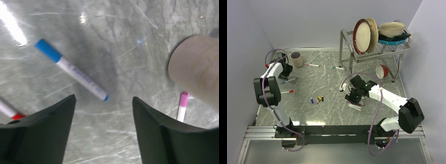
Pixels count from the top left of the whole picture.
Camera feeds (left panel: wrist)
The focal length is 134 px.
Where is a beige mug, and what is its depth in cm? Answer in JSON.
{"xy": [195, 72], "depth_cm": 16.7}
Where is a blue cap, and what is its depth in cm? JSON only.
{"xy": [47, 50], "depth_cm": 15.8}
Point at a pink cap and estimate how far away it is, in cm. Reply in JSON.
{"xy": [184, 99], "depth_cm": 26.3}
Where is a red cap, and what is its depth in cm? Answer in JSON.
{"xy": [16, 116], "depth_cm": 18.6}
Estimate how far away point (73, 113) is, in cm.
14.3
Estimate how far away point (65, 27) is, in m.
0.16
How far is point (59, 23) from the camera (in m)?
0.15
